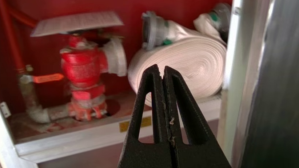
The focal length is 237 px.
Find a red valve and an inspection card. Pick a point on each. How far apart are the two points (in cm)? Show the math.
Red valve: at (82, 69), depth ≈ 58.8 cm
Inspection card: at (77, 22), depth ≈ 54.7 cm
Offset in the image plane ≈ 10.7 cm
Depth offset = 58.8 - 54.7 = 4.1 cm
Distance = sqrt(offset in the image plane^2 + depth offset^2) = sqrt(10.7^2 + 4.1^2) = 11.5 cm
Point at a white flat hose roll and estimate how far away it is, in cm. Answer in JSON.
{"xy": [187, 64], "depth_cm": 66.6}
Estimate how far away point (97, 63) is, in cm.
60.0
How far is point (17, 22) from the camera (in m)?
0.593
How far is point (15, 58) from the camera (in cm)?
57.2
